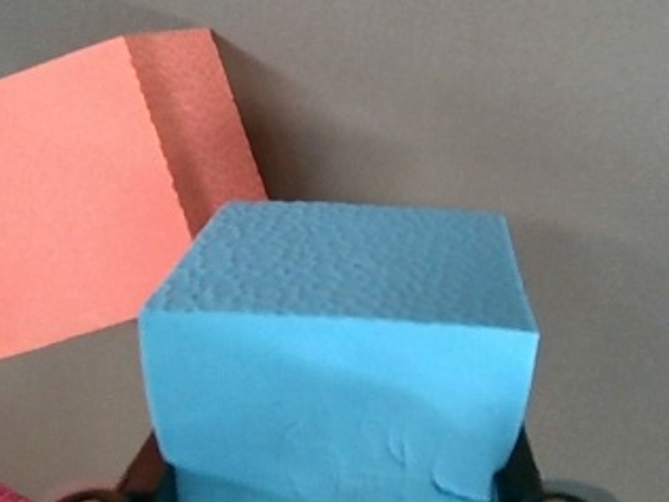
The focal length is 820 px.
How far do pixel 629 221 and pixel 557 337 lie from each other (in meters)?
0.040

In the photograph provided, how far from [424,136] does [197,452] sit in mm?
121

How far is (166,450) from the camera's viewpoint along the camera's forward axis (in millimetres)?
135

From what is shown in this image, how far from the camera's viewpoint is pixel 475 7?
0.703 ft

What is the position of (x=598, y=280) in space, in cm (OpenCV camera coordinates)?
(7.5, 0.8, 23.1)

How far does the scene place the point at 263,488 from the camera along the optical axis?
0.135m

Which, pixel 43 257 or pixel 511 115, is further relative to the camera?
pixel 511 115

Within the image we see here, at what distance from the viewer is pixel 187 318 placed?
4.92 inches

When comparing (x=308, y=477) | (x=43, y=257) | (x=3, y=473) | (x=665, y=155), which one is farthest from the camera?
(x=3, y=473)

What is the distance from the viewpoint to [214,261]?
141mm

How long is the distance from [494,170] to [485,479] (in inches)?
4.50

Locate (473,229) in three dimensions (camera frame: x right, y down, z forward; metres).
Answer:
(0.026, -0.004, 0.154)

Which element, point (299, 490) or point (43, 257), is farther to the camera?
point (43, 257)

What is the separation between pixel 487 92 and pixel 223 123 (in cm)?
7.2

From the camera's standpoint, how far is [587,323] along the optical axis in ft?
0.770

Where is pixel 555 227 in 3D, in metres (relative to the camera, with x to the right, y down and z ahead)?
(0.062, -0.007, 0.228)

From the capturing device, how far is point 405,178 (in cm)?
23.1

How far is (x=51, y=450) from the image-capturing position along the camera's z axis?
0.273 meters

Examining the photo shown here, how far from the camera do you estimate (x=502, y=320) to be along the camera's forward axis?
122 mm

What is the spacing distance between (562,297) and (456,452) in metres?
0.116

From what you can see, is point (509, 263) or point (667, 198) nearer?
point (509, 263)

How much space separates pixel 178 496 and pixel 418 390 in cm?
4.5

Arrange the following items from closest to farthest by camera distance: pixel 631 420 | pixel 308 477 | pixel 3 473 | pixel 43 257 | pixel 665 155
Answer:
pixel 308 477, pixel 43 257, pixel 665 155, pixel 631 420, pixel 3 473
